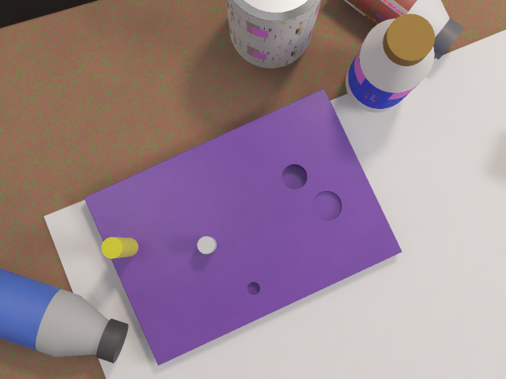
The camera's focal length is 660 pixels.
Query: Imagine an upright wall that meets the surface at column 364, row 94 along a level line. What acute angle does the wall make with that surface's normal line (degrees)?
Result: 90
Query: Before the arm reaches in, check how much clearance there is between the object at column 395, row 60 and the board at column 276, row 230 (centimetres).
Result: 1.8
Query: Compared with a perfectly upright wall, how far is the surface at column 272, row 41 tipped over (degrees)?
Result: 0
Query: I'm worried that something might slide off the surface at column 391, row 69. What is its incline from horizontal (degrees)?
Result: 64
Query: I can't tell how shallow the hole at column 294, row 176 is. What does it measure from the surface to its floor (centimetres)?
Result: 1.2
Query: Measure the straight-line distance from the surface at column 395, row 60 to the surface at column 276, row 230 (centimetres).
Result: 16.0
